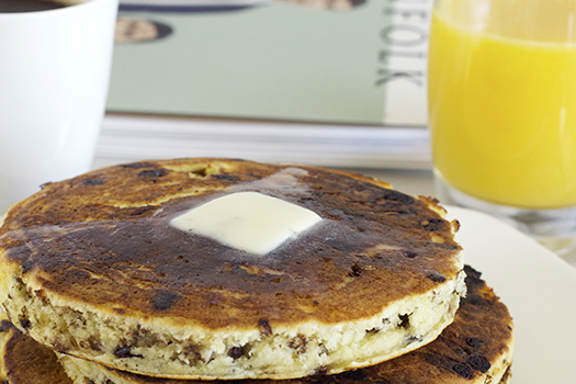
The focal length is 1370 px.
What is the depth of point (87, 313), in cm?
35.2
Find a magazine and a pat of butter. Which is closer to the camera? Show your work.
Magazine: at (271, 55), depth ≈ 63.9 cm
Pat of butter: at (247, 221), depth ≈ 38.2 cm
Depths: 38.2 < 63.9
Closer: pat of butter
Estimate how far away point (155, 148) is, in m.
0.563
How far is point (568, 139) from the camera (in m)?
0.515
